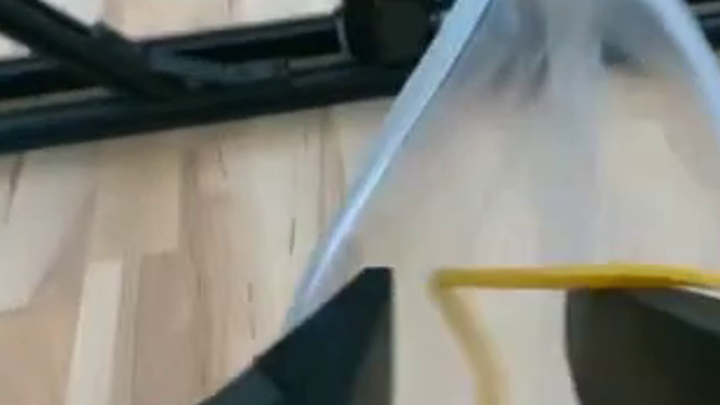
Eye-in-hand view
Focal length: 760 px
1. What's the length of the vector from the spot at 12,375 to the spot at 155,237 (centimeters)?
8.9
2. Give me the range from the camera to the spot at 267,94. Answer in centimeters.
44.0
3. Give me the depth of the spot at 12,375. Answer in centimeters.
33.1
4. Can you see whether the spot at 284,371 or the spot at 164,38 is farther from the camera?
spot at 164,38
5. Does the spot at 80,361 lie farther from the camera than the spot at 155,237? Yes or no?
no
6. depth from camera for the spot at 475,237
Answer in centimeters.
36.3
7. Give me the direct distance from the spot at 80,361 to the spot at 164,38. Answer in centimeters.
22.0
